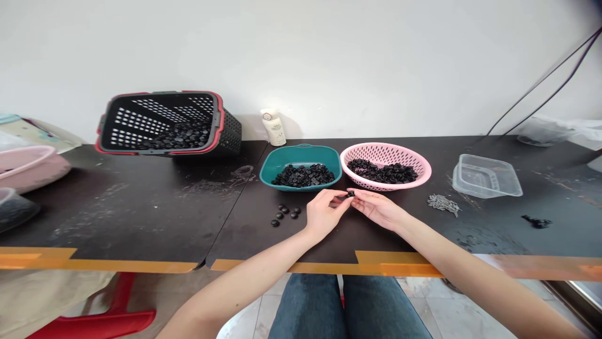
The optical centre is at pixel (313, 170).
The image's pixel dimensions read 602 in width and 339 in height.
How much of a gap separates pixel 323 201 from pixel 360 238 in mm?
152

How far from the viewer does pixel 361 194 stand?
0.317m

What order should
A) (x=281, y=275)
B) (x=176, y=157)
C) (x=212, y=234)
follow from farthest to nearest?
(x=176, y=157) > (x=212, y=234) > (x=281, y=275)

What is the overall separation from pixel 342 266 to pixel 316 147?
1.331ft

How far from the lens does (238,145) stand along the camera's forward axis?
0.573 meters

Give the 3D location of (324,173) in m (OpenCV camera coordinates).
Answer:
(0.033, 0.014, 0.452)

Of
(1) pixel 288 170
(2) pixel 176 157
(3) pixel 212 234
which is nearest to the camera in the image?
(3) pixel 212 234

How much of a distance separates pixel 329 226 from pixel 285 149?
329mm

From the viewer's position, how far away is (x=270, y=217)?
37.0 centimetres

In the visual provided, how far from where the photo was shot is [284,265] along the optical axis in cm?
25.5

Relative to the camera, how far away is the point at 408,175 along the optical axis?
1.348ft

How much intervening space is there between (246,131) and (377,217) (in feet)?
2.142

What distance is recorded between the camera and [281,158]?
1.579ft

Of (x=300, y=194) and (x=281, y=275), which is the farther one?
(x=300, y=194)

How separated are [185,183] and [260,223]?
343mm

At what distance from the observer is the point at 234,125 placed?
21.11 inches

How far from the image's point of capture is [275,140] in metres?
0.608

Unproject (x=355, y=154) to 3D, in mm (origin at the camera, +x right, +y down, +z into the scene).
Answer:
(140, -69, 503)

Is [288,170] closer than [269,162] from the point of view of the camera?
No

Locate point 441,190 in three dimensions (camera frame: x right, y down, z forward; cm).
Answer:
(36.5, 7.8, 42.6)

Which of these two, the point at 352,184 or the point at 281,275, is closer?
the point at 281,275

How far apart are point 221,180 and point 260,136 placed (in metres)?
0.309

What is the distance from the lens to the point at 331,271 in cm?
28.0
